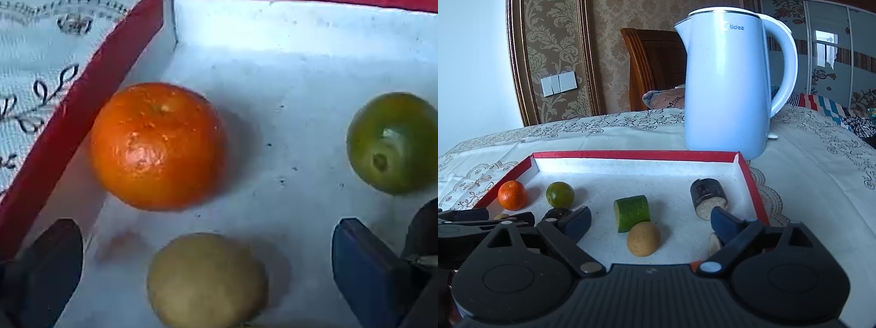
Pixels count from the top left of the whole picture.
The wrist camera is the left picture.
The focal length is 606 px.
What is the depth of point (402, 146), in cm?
17.6
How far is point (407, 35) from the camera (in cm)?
24.3
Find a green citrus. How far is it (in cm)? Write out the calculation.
Pixel: (398, 143)
Endpoints: (386, 94), (409, 193)
Apparent size = √((409 − 386)² + (193 − 94)²) = 102 px
Physical size ≈ 3.2 cm
Depth = focal length × physical size ÷ apparent size = 606 × 3.2 ÷ 102 = 19.0 cm
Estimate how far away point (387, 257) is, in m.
0.11
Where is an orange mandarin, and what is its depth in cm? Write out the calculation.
Pixel: (157, 145)
Endpoints: (89, 143), (225, 150)
Apparent size = √((225 − 89)² + (150 − 143)²) = 136 px
Physical size ≈ 4.1 cm
Depth = focal length × physical size ÷ apparent size = 606 × 4.1 ÷ 136 = 18.3 cm
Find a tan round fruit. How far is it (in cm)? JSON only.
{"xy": [205, 284], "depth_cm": 14.2}
